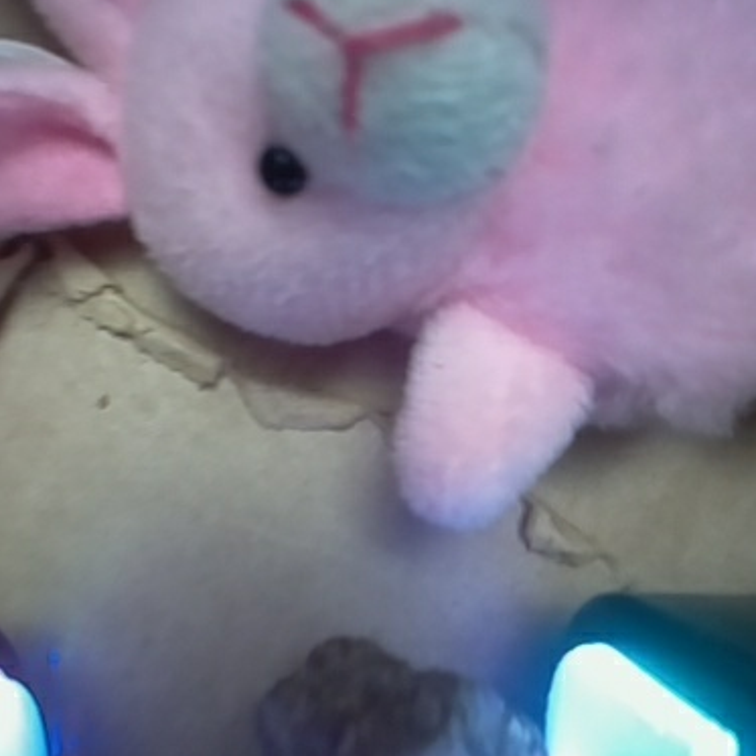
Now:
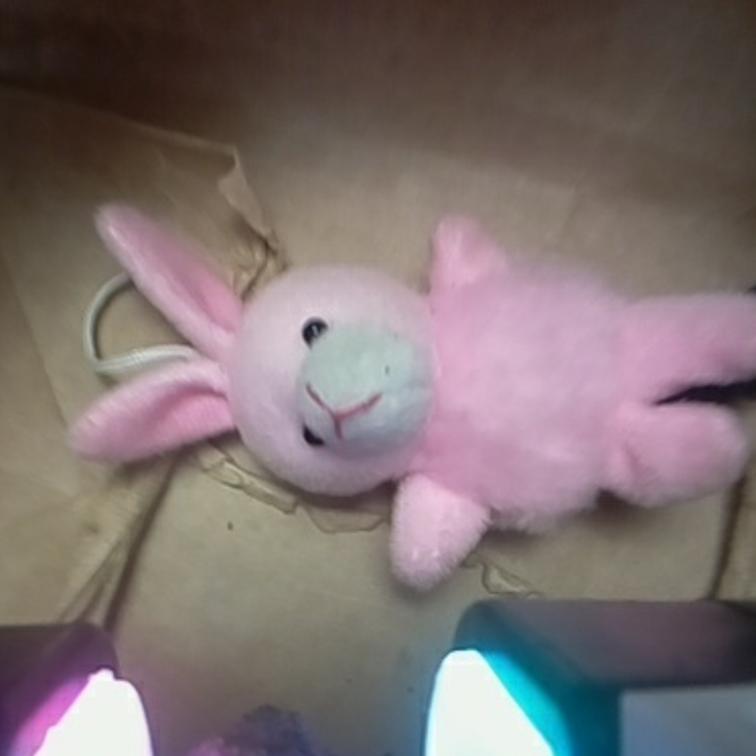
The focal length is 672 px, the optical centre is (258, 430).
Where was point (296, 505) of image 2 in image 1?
[221, 376]
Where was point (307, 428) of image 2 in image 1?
[271, 144]
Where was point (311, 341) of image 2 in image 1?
out of view
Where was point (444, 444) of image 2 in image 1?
[542, 223]
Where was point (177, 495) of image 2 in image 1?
[17, 341]
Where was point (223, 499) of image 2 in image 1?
[97, 355]
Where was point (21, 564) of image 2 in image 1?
out of view
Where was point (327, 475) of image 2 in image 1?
[294, 272]
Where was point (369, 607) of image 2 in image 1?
[331, 560]
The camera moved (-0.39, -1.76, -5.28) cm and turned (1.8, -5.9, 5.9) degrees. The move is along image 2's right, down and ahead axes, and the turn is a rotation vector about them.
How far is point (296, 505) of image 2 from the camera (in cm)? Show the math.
Match in image 1: (221, 376)
Lens distortion: small
With the camera's turn undone = (221, 376) rotated by (-1.8, 5.9, -5.9) degrees = (286, 398)
Disparity in y = 398 - 505 = -107 px
Pixels from centre = 398 - 430 = -32 px
Depth = (focal length × move down - pixels from centre × move ahead) / disparity = (672 × (-1.76) - (-32) × (-5.28)) / (-107) = (-1182.72 - 168.96) / (-107) = -1351.68 / (-107) = 12.6 cm
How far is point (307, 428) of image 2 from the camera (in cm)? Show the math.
Match in image 1: (271, 144)
Lens distortion: small
With the camera's turn undone = (271, 144) rotated by (-1.8, 5.9, -5.9) degrees = (312, 164)
Disparity in y = 164 - 428 = -264 px
Pixels from centre = 164 - 430 = -266 px
Depth = (focal length × move down - pixels from centre × move ahead) / disparity = (672 × (-1.76) - (-266) × (-5.28)) / (-264) = (-1182.72 - 1404.48) / (-264) = -2587.2 / (-264) = 9.8 cm
